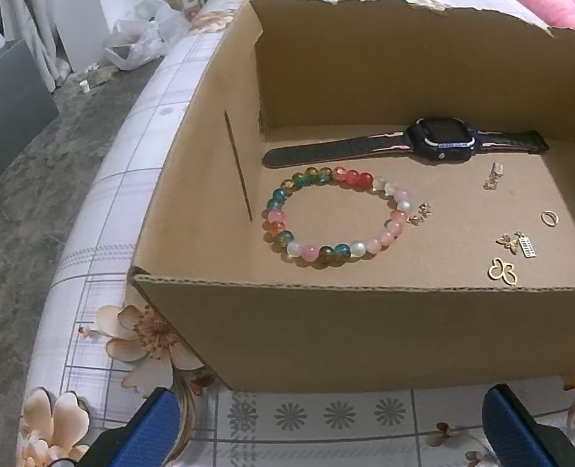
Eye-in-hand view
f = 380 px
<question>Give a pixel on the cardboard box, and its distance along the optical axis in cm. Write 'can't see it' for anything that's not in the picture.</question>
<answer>(454, 338), 11 centimetres</answer>
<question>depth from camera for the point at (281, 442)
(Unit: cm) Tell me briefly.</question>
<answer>About 16 centimetres from the camera.</answer>
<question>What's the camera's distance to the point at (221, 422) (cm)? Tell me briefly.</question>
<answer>Looks like 17 centimetres.</answer>
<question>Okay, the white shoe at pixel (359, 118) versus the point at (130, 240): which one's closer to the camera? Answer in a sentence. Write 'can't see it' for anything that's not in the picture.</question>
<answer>can't see it</answer>
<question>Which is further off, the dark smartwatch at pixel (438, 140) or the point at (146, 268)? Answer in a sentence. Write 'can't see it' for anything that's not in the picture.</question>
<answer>The dark smartwatch at pixel (438, 140), it's more distant.</answer>
